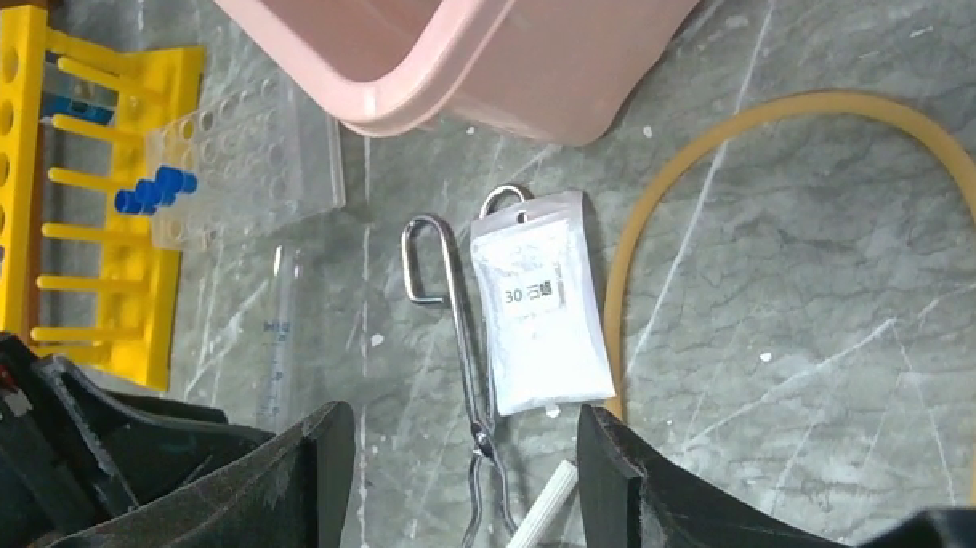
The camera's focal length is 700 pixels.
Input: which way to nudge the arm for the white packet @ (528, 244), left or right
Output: That's right.
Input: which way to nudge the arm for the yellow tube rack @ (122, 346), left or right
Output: That's left.
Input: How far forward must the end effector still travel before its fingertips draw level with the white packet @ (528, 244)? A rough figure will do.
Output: 6 in.
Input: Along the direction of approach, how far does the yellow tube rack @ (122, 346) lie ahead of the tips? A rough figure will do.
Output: Looks like 9 in.
